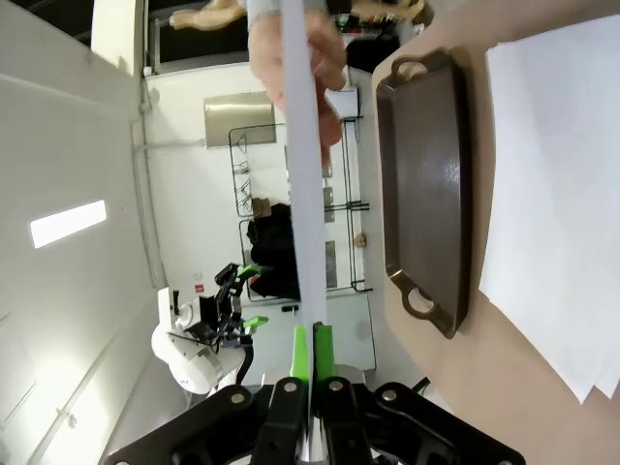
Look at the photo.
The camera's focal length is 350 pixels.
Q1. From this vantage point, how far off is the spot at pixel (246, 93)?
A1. 391.8 cm from the camera.

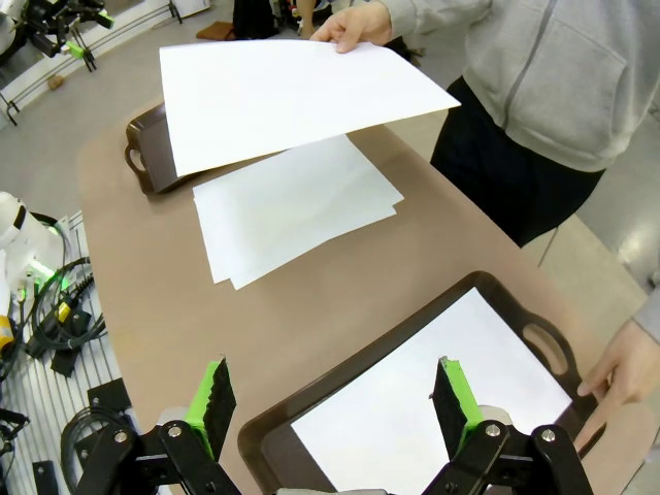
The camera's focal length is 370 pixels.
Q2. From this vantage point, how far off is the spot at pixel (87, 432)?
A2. 55.4 cm from the camera.

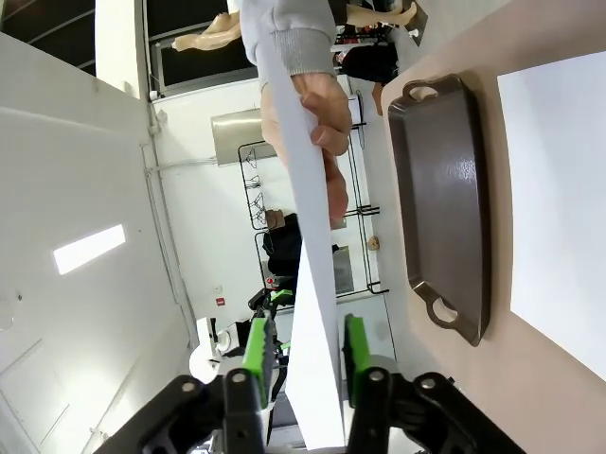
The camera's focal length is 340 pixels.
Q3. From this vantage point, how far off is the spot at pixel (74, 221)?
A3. 224.4 cm from the camera.

